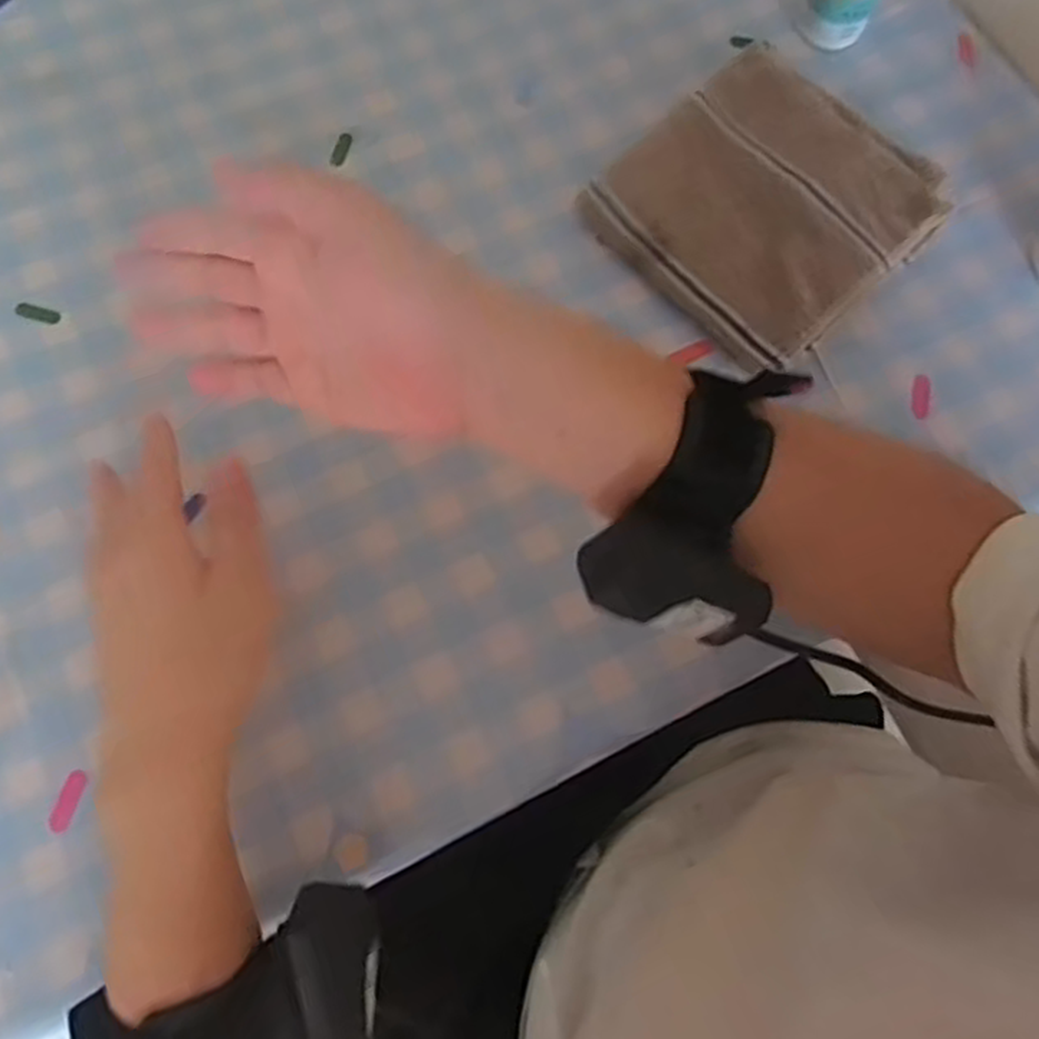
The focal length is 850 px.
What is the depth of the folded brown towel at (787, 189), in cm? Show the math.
Endpoints: (667, 302), (859, 113)
Physical size ≈ 16.7 cm
Size in pixels = √((859 − 667)² + (302 − 113)²) = 269 px
Depth = focal length × physical size / size in pixels = 850 × 16.7 / 269 = 52.8 cm
